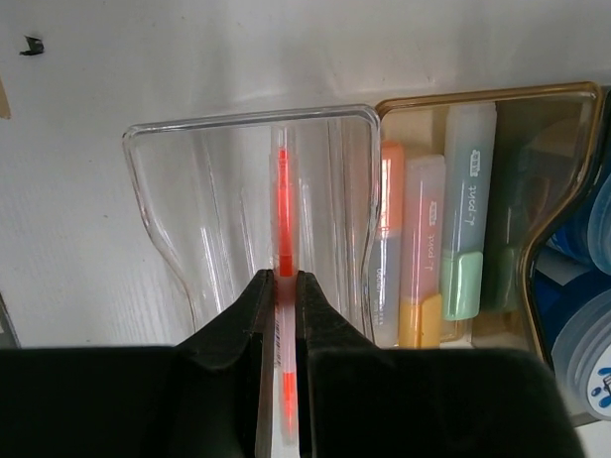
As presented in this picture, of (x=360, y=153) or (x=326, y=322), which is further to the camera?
(x=360, y=153)

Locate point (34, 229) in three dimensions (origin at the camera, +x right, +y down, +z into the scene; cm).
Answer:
(-13.5, 0.0, 19.0)

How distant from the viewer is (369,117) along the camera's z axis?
185 millimetres

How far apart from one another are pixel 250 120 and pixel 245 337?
0.127 m

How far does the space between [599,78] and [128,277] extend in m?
0.266

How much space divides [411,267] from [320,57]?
112 mm

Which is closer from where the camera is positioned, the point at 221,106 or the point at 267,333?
the point at 267,333

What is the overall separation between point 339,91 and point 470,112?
62 mm

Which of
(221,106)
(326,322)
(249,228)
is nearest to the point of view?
(326,322)

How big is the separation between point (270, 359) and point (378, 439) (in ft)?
0.235

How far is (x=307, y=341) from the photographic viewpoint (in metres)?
0.080

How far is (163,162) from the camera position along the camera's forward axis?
18.7 centimetres

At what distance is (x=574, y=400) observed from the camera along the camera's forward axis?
0.173m

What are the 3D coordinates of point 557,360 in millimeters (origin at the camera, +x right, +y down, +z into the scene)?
(113, 59, 171)

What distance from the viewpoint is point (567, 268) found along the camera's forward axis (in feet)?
0.612

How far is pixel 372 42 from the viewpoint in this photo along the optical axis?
0.589ft

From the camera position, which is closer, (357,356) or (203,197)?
(357,356)

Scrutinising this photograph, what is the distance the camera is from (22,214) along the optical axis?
0.187 meters

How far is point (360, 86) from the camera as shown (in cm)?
18.5

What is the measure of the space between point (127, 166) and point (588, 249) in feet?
0.687

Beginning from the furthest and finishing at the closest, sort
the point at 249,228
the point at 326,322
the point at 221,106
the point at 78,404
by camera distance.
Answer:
the point at 249,228 > the point at 221,106 > the point at 326,322 > the point at 78,404

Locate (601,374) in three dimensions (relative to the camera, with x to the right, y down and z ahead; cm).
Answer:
(12.6, 6.2, 16.3)

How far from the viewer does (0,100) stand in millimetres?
169
